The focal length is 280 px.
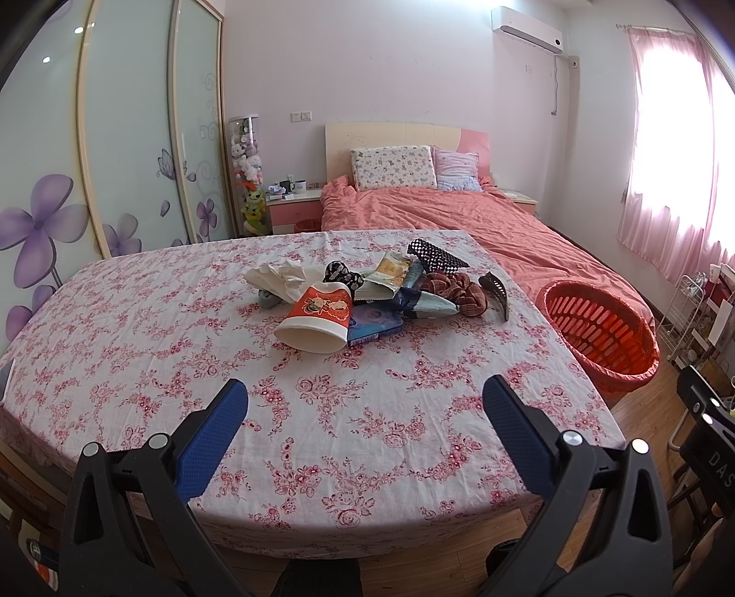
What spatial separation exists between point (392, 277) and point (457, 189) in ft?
6.850

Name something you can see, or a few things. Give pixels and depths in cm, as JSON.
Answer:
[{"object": "blue packet", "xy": [375, 324], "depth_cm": 32.7}, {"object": "floral tablecloth", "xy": [138, 331], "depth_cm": 32.6}, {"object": "yellowish snack wrapper", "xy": [391, 271], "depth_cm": 36.9}, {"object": "red-and-white paper cup", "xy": [317, 319], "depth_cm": 29.4}]

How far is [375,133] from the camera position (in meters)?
2.053

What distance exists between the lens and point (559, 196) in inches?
102.21

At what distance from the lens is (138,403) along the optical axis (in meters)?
0.226

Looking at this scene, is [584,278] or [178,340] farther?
[584,278]

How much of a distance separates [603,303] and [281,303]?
2.068ft

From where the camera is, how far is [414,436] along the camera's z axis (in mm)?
226

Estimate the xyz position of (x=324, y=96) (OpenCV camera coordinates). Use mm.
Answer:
(-348, -1693, 1885)

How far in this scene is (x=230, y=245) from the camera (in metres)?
0.576

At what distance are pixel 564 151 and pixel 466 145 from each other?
1.427 metres

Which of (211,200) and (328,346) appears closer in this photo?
(328,346)

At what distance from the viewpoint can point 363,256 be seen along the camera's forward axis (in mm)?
513

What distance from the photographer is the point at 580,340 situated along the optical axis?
512mm

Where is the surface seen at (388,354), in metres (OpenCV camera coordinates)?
(0.025, 0.060, 0.313)

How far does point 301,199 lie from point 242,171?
23.28 inches

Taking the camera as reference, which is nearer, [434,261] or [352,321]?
[352,321]

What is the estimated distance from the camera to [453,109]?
2.053m
